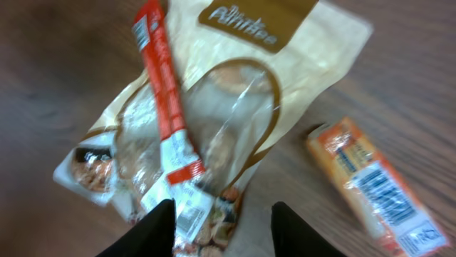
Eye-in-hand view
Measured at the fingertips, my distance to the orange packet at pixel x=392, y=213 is 8.1 cm.
